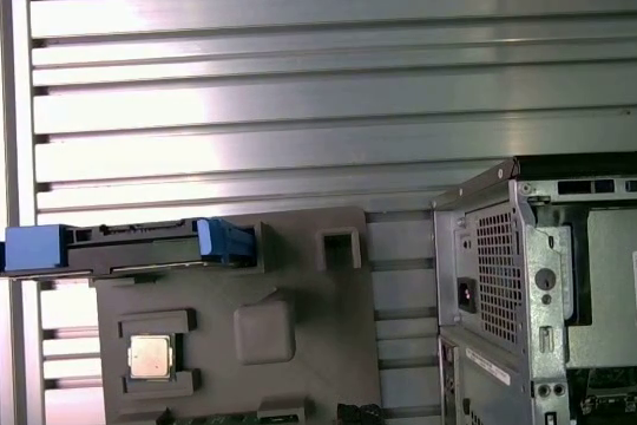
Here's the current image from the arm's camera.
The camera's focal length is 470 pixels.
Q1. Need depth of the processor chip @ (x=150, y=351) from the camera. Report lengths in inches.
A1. Around 13.9 in.

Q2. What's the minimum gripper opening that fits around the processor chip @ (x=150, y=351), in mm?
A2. Around 33 mm.

